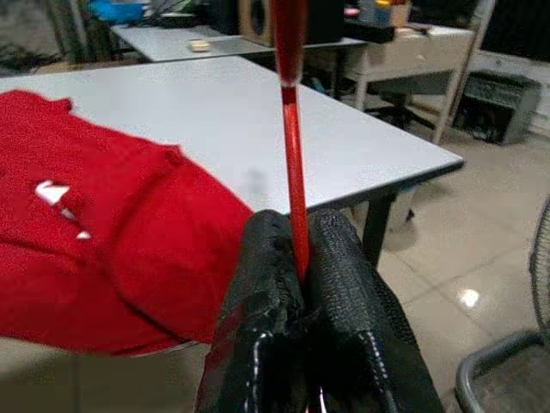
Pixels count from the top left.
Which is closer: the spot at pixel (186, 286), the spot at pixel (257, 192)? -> The spot at pixel (186, 286).
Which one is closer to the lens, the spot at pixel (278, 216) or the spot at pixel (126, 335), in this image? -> The spot at pixel (278, 216).
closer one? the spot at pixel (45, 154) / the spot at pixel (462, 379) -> The spot at pixel (45, 154).
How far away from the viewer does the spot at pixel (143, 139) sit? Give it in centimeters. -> Approx. 41.9 cm.
